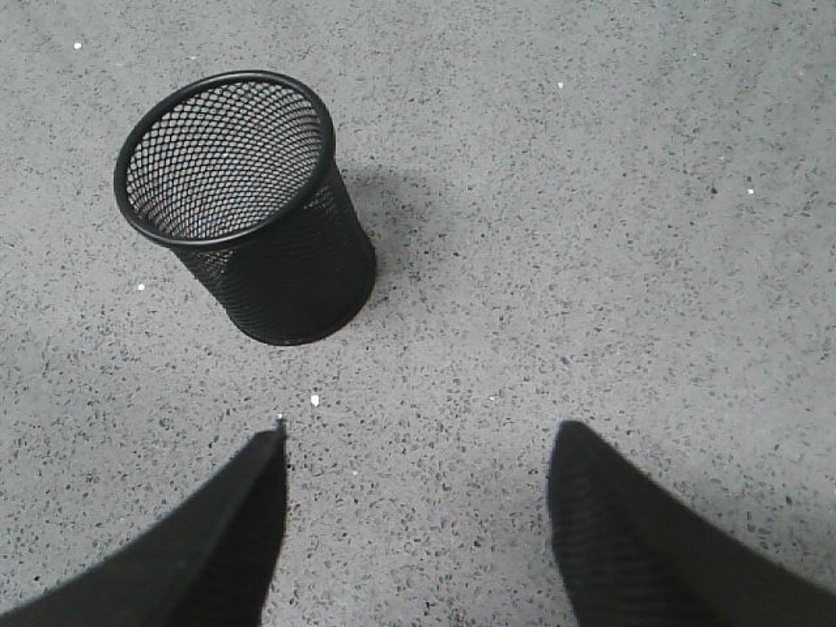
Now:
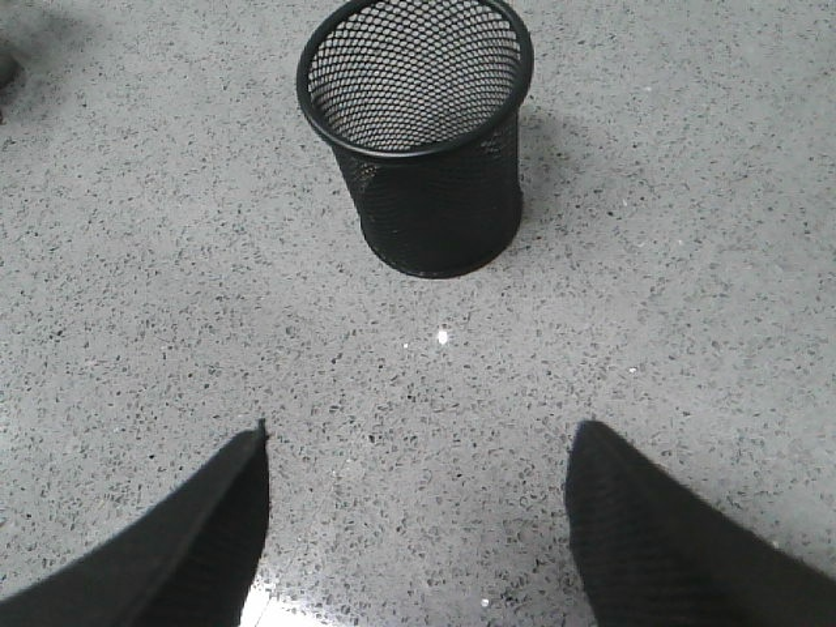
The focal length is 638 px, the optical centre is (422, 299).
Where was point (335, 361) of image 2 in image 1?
[211, 444]
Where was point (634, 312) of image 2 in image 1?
[488, 343]
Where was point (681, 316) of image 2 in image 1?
[529, 339]
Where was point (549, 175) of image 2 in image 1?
[397, 227]
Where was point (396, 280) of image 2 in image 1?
[264, 352]
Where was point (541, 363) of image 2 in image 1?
[410, 408]
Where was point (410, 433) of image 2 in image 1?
[293, 502]
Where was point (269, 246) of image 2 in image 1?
[135, 341]
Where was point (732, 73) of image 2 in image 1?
[547, 108]
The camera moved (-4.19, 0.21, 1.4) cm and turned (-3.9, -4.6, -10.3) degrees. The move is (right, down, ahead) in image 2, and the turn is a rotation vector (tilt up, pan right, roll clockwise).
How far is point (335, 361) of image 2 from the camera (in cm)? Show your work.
Match in image 1: (211, 444)
Lens distortion: small
With the camera's turn undone = (211, 444) rotated by (3.9, 4.6, 10.3) degrees = (250, 362)
Disparity in x = 250 − 335 = -85 px
Pixels from centre = 250 − 422 = -172 px
Depth = (focal length × move right − pixels from centre × move ahead) ÷ disparity = (638 × (-4.19) − (-172) × 1.4) ÷ (-85) = (-2673.22 − (-240.8)) ÷ (-85) = -2432.42 ÷ (-85) = 28.6 cm
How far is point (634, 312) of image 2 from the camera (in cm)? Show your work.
Match in image 1: (488, 343)
Lens distortion: small
With the camera's turn undone = (488, 343) rotated by (3.9, 4.6, 10.3) degrees = (535, 316)
Disparity in x = 535 − 634 = -99 px
Pixels from centre = 535 − 422 = 113 px
Depth = (focal length × move right − pixels from centre × move ahead) ÷ disparity = (638 × (-4.19) − 113 × 1.4) ÷ (-99) = (-2673.22 − 158.2) ÷ (-99) = -2831.42 ÷ (-99) = 28.6 cm
